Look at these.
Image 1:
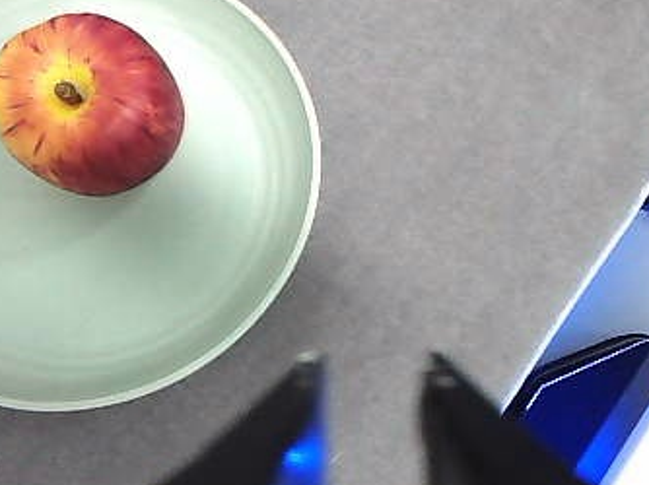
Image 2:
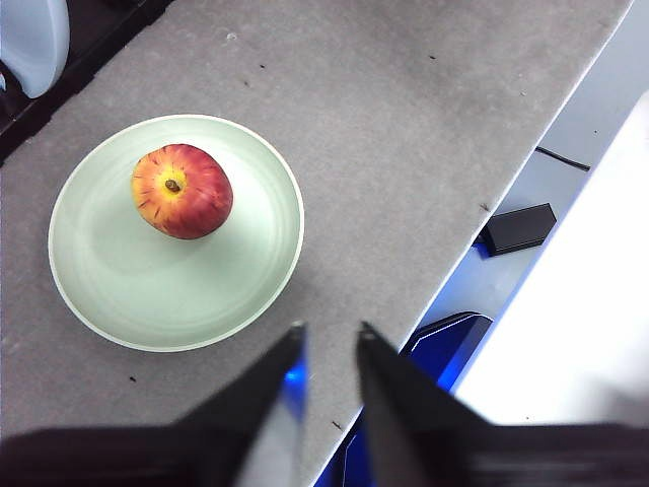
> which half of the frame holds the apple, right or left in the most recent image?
left
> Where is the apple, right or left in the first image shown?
left
